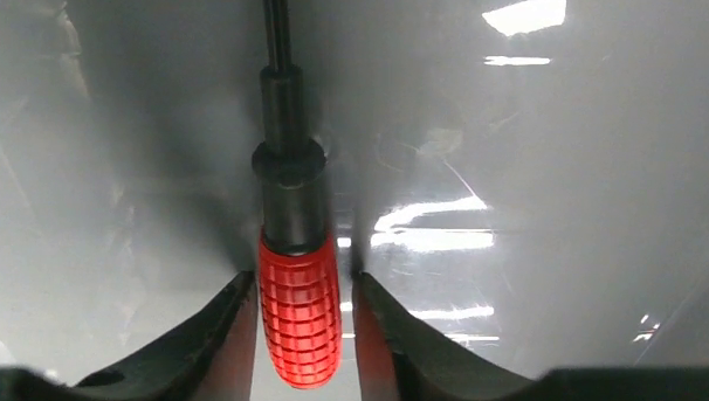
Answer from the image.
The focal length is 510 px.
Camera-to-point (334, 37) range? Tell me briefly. Roughly 10.9 cm.
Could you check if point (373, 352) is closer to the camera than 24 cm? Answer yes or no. Yes.
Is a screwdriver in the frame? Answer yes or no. Yes.
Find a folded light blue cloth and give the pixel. I don't see the folded light blue cloth anywhere in the frame.
